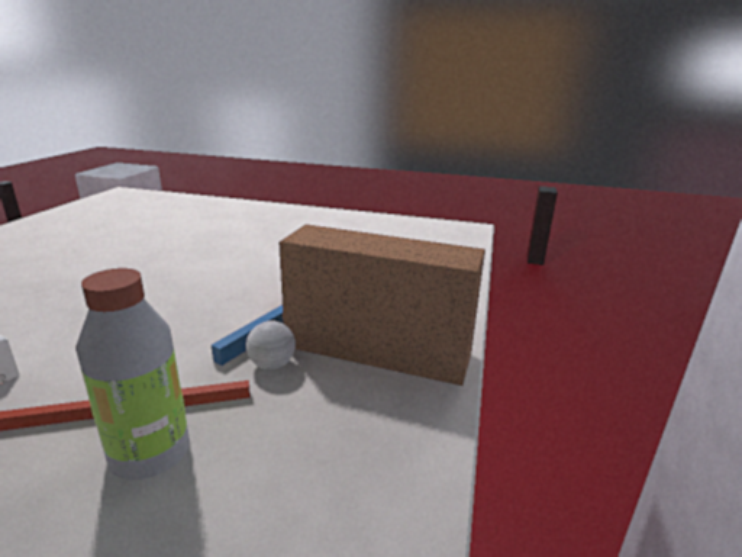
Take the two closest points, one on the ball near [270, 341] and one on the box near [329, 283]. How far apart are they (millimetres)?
8
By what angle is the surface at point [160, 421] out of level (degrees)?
90
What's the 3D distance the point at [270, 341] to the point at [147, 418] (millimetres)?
117
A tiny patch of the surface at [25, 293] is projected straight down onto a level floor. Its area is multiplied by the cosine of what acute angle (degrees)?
0
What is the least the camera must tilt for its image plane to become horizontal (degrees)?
65
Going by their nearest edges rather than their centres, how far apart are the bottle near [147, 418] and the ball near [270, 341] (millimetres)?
71
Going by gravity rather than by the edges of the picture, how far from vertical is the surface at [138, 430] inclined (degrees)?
0
